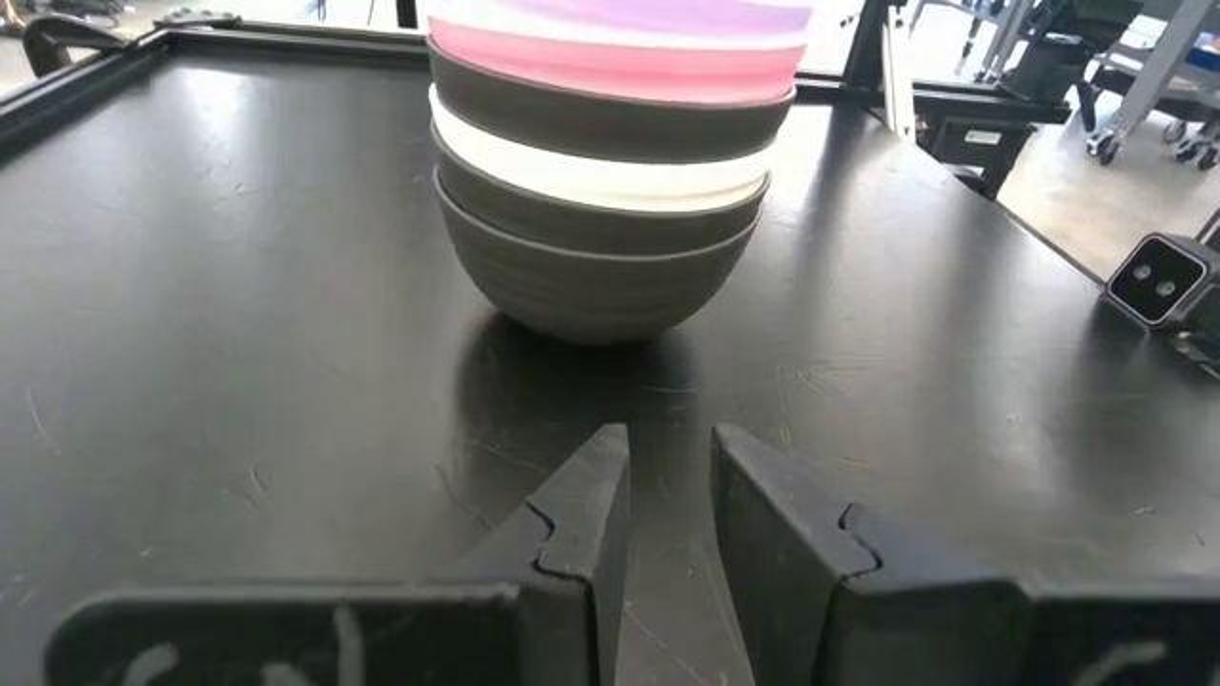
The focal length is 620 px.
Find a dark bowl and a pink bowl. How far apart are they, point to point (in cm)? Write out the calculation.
Dark bowl: pixel (591, 298), depth ≈ 24.7 cm
Pink bowl: pixel (650, 73), depth ≈ 19.5 cm
Difference in the image plane ≈ 7.0 cm
Depth difference = 24.7 - 19.5 = 5.2 cm
Distance = √(difference in the image plane² + depth difference²) = √(7.0² + 5.2²) = 8.7 cm
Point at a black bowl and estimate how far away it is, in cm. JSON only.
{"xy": [557, 221], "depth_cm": 22.6}
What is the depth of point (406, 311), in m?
0.31
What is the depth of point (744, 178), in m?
0.24
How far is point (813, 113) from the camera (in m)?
0.66
